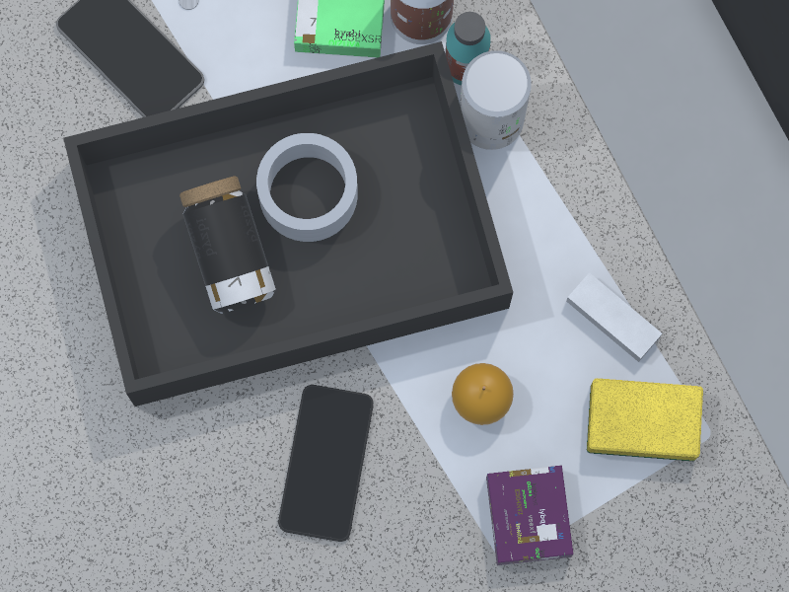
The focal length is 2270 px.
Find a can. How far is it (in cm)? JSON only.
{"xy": [494, 99], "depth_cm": 215.9}
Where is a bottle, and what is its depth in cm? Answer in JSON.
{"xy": [466, 42], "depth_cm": 217.9}
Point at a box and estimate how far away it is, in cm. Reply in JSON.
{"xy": [529, 515], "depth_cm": 216.8}
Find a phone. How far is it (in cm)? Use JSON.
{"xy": [131, 54], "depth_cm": 228.6}
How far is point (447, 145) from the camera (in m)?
2.27
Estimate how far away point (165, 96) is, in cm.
227.7
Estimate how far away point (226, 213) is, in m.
2.17
